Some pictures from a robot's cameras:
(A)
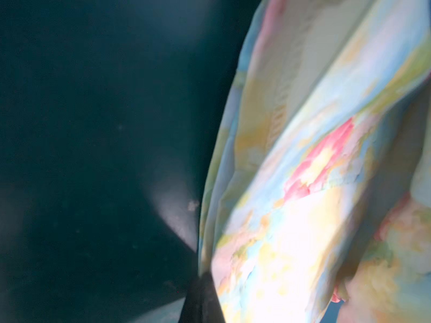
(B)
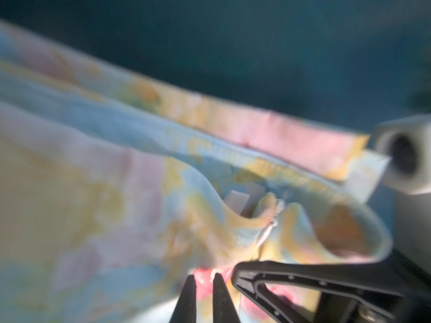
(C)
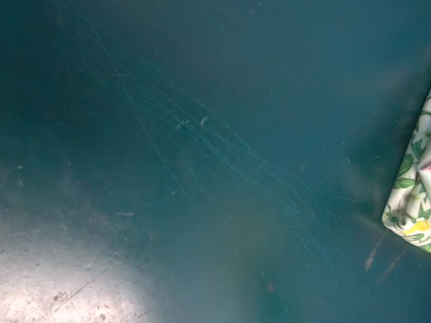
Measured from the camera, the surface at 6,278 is 5.3 in away.
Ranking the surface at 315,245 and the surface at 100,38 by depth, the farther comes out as the surface at 315,245.
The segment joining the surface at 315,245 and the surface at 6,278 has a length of 9.4 in.
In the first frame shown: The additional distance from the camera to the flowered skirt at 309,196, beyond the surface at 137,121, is 1.9 in.
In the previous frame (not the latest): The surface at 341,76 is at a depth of 4.8 in.
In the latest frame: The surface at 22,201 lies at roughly 5.3 in from the camera.
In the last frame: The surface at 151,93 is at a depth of 6.4 in.
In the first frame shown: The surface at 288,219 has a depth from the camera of 4.2 in.
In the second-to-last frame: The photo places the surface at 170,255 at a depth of 3.4 in.
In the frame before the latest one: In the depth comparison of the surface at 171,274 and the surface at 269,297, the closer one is the surface at 171,274.
